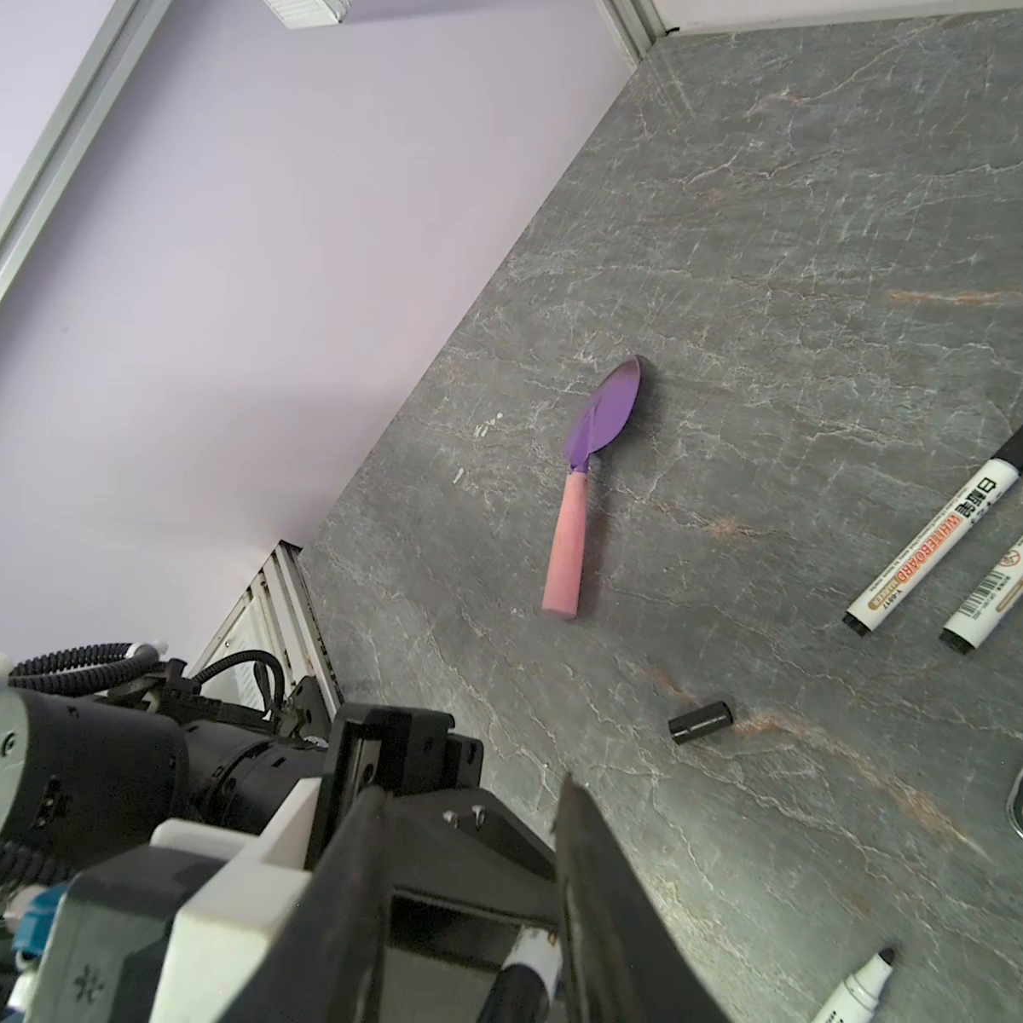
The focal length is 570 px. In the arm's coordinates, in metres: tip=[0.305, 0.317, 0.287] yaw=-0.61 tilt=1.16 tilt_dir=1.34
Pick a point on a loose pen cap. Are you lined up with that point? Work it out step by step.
Loose pen cap: at (702, 723)
Going straight down, the gripper lands at: (843, 861)
Gap right in the picture: about -0.049 m
Gap up in the picture: about 0.063 m
Picture right, in the arm's axes = (cos(yaw), sin(yaw)) = (cos(-0.61), sin(-0.61)) = (0.820, -0.573)
Picture up, in the arm's axes = (-sin(yaw), cos(yaw)) = (0.573, 0.820)
Move = gap right * picture right + gap up * picture up = -0.049 * (0.820, -0.573) + 0.063 * (0.573, 0.820) = (-0.004, 0.080) m
Target = tip + move = (0.305, 0.317) + (-0.004, 0.080) = (0.301, 0.397) m
Length of the move = sqrt((-0.004)^2 + 0.080^2) = 0.080 m
Lined up (within 0.02 m)? 0.080 >= 0.02, so no
